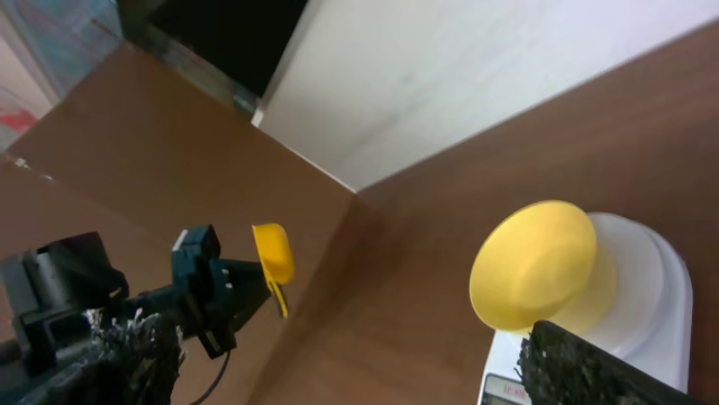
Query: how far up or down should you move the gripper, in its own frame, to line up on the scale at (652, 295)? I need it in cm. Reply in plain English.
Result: The TCP, moving up or down in gripper coordinates to center on the scale at (652, 295), needs to go 9.2 centimeters down.
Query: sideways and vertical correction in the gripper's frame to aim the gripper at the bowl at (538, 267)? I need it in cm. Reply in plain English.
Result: To line the gripper up with the bowl at (538, 267) in its own frame, it should move 17.0 centimeters to the right and 12.7 centimeters down.
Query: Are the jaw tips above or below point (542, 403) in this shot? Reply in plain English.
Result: In the shot, the jaw tips are above point (542, 403).
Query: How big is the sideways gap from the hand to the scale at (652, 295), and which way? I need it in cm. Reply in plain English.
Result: Measured sideways from the fingers, the position of the scale at (652, 295) is 20.5 centimeters to the right.
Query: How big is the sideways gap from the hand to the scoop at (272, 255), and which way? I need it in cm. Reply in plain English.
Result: Measured sideways from the fingers, the position of the scoop at (272, 255) is 8.1 centimeters to the left.
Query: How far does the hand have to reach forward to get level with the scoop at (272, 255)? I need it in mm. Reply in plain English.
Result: The approach depth from the fingertips to the scoop at (272, 255) is about 220 millimeters.
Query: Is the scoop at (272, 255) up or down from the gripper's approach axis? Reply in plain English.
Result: For pointing at the scoop at (272, 255), the required vertical shift in the tool frame is down.
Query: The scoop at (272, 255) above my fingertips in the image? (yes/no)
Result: Yes.
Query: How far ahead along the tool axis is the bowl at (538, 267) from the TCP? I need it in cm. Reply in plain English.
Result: Only counting the approach direction, the bowl at (538, 267) is forward of the fingertip plane by 21.5 centimeters.
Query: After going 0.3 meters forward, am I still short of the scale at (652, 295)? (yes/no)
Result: no
